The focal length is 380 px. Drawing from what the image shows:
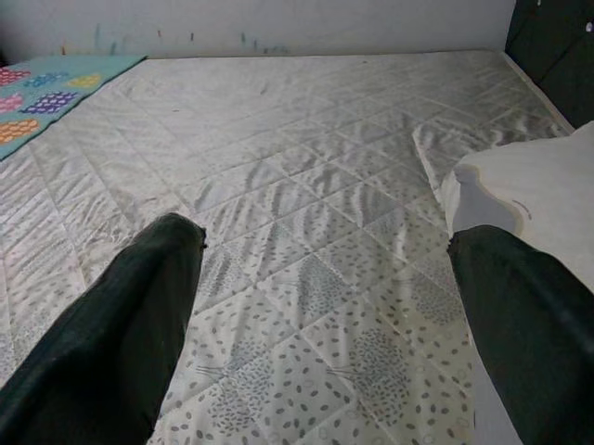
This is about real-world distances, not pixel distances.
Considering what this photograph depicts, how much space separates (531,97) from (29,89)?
142.8 centimetres

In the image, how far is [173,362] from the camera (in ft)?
0.27

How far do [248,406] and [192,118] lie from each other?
2.441ft

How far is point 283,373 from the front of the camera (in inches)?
16.44

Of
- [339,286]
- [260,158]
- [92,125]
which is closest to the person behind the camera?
[339,286]

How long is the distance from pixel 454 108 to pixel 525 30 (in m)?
0.37

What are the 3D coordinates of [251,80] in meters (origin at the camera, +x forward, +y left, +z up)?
(1.121, 0.136, 0.415)

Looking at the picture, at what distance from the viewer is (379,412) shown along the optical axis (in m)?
0.38

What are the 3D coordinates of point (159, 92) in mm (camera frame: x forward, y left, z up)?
(1099, 403, 372)

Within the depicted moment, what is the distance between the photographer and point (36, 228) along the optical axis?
0.65m

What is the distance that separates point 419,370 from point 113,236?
49.7cm

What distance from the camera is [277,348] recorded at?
1.448 ft

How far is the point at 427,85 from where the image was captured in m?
1.00

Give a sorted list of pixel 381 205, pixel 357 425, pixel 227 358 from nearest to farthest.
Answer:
1. pixel 357 425
2. pixel 227 358
3. pixel 381 205

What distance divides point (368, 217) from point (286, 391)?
309mm

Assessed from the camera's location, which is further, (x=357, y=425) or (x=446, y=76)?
(x=446, y=76)

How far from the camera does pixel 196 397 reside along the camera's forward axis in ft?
1.32

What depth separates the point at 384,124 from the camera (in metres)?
0.85

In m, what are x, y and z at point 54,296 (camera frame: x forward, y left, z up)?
(0.529, 0.340, -0.106)

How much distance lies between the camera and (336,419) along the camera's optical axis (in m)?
0.38

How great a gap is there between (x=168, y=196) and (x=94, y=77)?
0.80 meters

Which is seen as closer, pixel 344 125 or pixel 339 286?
pixel 339 286

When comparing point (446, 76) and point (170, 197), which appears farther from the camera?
point (446, 76)
